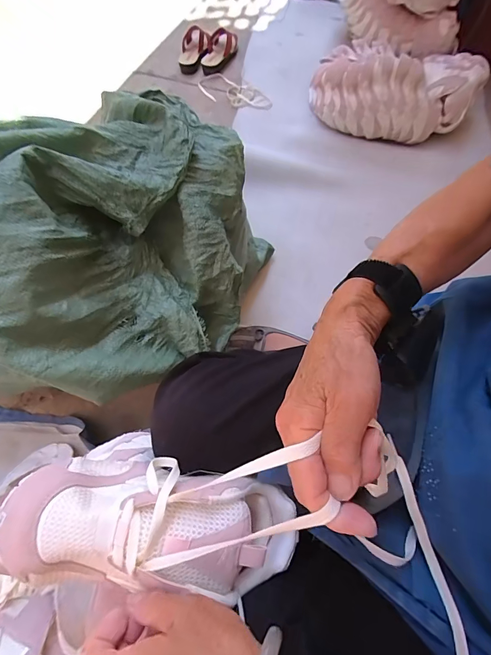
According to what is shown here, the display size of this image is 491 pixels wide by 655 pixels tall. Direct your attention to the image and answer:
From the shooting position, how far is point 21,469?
2.152 feet

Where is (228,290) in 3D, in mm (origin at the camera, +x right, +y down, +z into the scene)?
(-29, -62, 578)

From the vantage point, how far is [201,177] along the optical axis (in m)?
0.547

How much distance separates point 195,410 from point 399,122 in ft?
3.444

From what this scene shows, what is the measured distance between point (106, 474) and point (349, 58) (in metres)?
1.247

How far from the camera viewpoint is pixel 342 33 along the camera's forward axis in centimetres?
137.5

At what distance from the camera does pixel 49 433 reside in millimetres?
695

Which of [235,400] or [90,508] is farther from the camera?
[235,400]

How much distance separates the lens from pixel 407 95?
0.957m

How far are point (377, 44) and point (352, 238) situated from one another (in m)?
0.715

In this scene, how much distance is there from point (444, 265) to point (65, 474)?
13.77 inches

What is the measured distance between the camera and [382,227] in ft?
2.980

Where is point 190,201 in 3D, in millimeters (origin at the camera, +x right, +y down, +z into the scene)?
(-83, -191, 526)

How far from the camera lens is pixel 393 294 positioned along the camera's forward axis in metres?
0.248

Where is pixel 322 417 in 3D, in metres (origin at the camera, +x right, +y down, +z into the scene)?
(0.044, 0.052, 0.205)

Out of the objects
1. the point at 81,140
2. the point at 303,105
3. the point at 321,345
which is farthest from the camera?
the point at 303,105

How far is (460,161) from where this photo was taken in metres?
1.015

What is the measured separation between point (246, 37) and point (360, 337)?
66.82 inches

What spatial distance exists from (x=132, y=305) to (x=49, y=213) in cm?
16.8

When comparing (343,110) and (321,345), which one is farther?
(343,110)

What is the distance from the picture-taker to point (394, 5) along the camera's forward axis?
1.119 metres

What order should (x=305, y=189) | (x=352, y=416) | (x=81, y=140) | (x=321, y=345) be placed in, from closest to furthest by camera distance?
(x=352, y=416), (x=321, y=345), (x=81, y=140), (x=305, y=189)

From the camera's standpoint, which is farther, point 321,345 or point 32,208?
point 32,208
